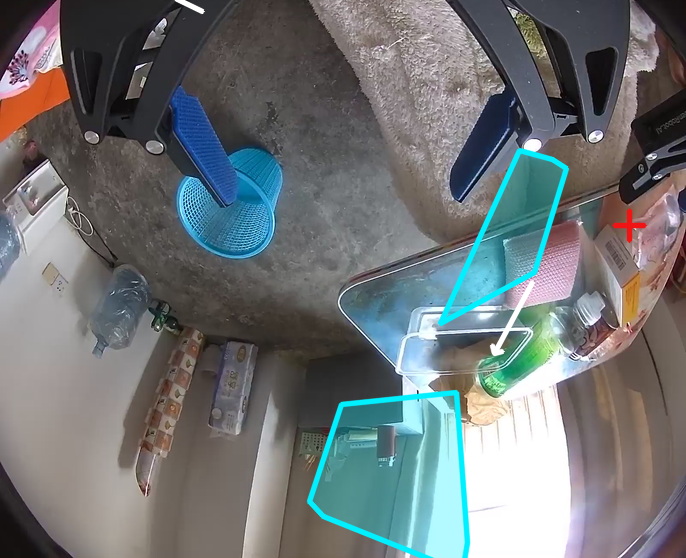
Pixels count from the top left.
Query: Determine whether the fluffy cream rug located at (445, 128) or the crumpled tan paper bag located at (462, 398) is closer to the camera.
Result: The fluffy cream rug.
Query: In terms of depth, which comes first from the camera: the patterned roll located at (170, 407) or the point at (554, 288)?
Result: The point at (554, 288).
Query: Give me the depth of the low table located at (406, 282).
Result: Approx. 276mm.
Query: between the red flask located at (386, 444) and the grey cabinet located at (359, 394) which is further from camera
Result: The grey cabinet.
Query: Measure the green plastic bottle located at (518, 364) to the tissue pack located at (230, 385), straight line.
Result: Approx. 1341mm.
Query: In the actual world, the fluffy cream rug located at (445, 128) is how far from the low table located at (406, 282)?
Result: Approx. 161mm.
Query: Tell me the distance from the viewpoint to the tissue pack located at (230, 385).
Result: Approx. 1227mm.
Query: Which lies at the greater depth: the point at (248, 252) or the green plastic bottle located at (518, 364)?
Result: The point at (248, 252).
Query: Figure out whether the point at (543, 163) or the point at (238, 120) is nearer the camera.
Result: The point at (543, 163).
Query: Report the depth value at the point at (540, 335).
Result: Approx. 285mm.
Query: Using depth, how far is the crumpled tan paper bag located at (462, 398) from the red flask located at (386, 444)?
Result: Approx. 823mm.
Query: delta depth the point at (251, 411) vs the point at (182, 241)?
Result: Approx. 326mm.
